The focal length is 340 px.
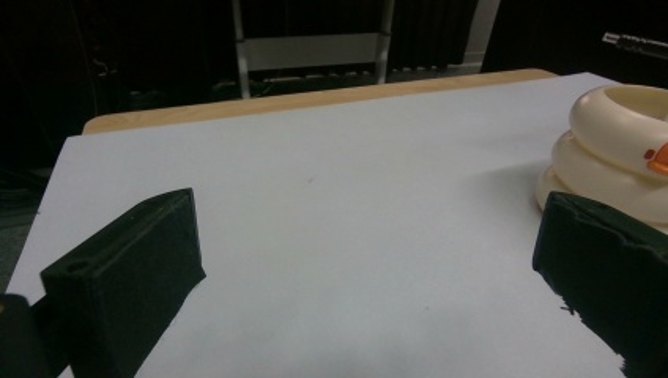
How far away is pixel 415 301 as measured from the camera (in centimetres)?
21.0

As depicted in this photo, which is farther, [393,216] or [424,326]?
[393,216]

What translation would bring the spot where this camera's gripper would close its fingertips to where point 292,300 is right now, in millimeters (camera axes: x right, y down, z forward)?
(-35, 60, 94)

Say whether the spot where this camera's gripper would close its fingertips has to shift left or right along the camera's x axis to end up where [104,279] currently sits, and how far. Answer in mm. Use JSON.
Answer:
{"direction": "left", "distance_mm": 48}

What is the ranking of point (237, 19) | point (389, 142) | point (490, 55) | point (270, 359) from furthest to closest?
point (237, 19), point (490, 55), point (389, 142), point (270, 359)

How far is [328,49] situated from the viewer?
1.791 m

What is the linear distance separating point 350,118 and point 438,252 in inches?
8.75

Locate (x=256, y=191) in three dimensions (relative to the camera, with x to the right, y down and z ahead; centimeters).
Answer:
(-6.6, 0.1, 29.1)

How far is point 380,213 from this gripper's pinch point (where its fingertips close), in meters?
0.165

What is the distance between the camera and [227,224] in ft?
0.847

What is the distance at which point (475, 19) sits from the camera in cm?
246.9

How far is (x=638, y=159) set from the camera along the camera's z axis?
206 millimetres

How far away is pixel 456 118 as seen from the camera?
0.429 meters

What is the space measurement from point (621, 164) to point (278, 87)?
6.675 feet

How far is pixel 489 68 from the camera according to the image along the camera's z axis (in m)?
1.408

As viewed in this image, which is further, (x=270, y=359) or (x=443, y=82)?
(x=443, y=82)

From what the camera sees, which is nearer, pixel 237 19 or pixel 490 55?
pixel 490 55

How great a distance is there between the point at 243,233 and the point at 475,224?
7.05 inches

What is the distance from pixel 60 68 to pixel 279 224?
4.161 ft

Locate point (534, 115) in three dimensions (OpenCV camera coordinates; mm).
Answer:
(265, -98, 450)

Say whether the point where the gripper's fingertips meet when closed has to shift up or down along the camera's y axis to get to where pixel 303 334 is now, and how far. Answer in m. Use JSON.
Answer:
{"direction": "down", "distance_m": 0.073}

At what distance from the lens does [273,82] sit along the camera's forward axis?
209.1 centimetres

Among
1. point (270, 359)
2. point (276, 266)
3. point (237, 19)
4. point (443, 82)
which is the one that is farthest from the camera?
point (237, 19)

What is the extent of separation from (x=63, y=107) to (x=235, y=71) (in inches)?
32.61

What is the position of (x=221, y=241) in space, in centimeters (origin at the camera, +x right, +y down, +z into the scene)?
(-8.0, 3.7, 24.3)

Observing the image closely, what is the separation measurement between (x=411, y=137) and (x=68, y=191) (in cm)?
32.9

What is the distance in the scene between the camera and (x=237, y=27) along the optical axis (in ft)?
5.015
